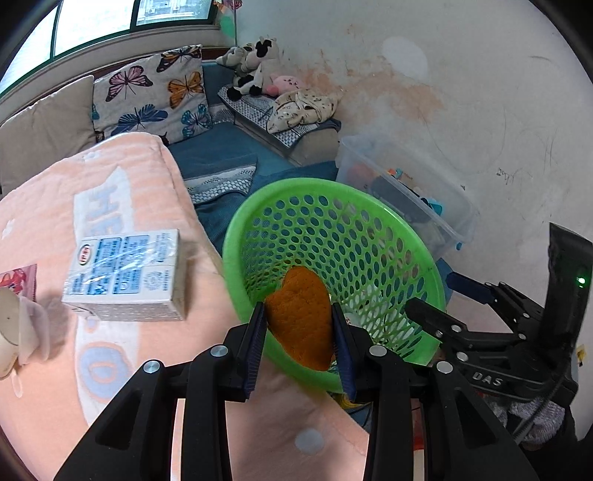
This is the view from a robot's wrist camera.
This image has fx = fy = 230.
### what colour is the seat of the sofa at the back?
the sofa seat is blue.

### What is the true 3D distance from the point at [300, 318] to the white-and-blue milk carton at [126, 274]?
0.13 meters

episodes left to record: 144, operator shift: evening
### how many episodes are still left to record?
there are 144 episodes left to record.

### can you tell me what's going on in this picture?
a black gripper is holding a brown, bread-like object over a green plastic basket, with a peach-coloured blanket, a small box and a blue sofa with cushions and soft toys around it.

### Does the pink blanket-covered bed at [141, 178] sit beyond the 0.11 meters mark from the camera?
Yes.

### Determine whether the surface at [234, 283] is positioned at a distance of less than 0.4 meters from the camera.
Yes.

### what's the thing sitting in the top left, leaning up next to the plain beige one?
it's a white cushion with butterflies printed on it.

